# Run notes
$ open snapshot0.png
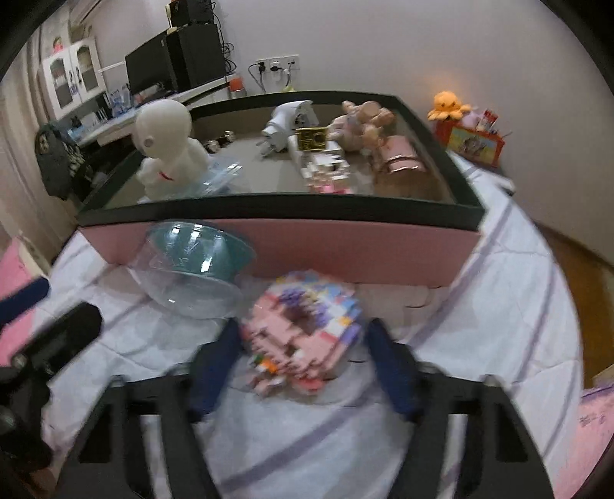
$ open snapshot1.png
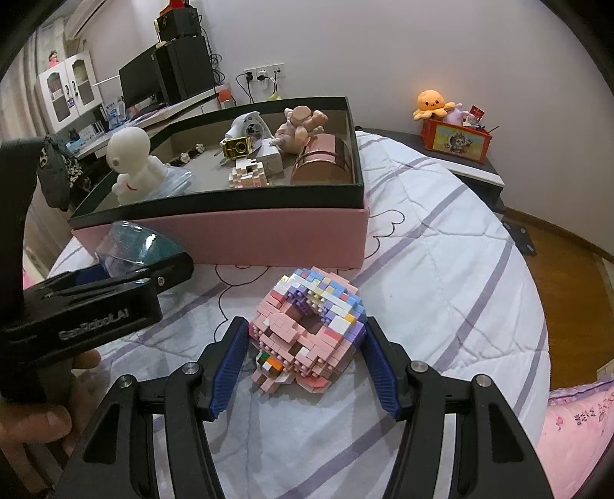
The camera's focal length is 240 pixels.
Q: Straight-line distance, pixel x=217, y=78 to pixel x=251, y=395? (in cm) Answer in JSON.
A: {"estimate_cm": 155.9}
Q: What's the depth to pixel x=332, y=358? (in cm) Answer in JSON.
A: {"estimate_cm": 9.1}
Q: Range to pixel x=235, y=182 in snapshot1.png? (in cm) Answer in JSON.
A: {"estimate_cm": 15.9}
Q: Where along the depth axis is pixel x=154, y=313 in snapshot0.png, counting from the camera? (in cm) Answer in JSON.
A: {"estimate_cm": 13.1}
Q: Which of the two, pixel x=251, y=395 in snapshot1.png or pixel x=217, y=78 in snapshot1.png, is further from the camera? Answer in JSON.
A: {"estimate": "pixel x=217, y=78 in snapshot1.png"}
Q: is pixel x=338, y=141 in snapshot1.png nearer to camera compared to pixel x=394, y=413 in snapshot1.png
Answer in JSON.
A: {"estimate": false}
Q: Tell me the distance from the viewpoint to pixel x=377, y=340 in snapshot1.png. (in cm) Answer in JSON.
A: {"estimate_cm": 9.3}
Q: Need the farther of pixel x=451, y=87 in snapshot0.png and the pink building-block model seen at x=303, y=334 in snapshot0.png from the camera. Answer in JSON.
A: {"estimate": "pixel x=451, y=87 in snapshot0.png"}
